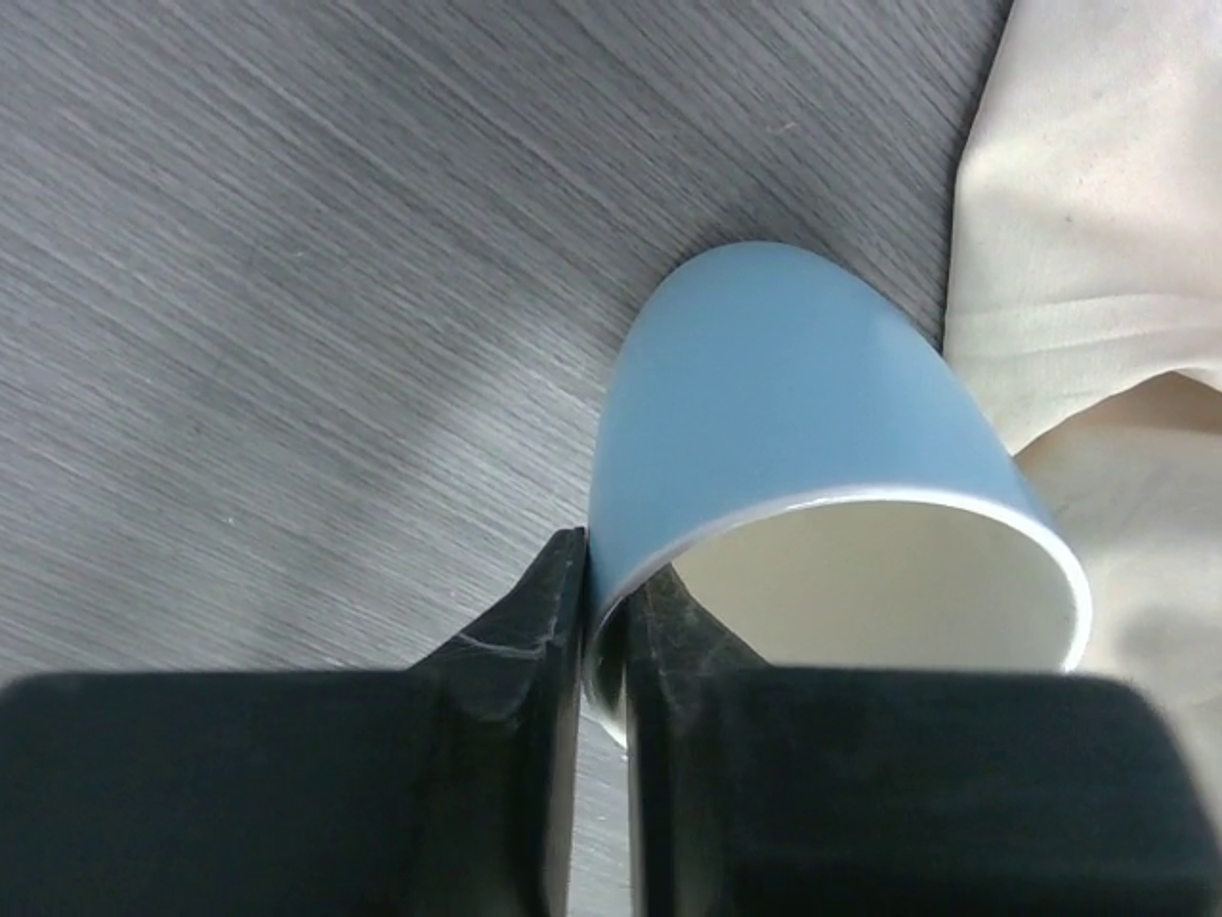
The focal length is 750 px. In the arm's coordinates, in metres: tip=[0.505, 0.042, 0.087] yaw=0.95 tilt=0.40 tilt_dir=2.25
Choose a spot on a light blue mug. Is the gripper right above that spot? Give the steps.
Light blue mug: at (795, 453)
Where the gripper would land: (574, 403)
Gap right in the image ≈ 0.023 m
Gap up in the image ≈ 0.038 m, after correcting for the viewing angle (in raw pixels, the point is below the landing spot)
Image right, in the arm's axes = (cos(yaw), sin(yaw)) = (cos(0.95), sin(0.95)) = (0.582, 0.813)
Image up, in the arm's axes = (-sin(yaw), cos(yaw)) = (-0.813, 0.582)
Move = gap right × image right + gap up × image up = 0.023 × (0.582, 0.813) + 0.038 × (-0.813, 0.582) = (-0.018, 0.041) m
New position = tip + move = (0.505, 0.042) + (-0.018, 0.041) = (0.487, 0.083) m
Distance to move = √((-0.018)² + 0.041²) = 0.045 m
Lined up (within 0.02 m)? 0.045 ≥ 0.02, so no
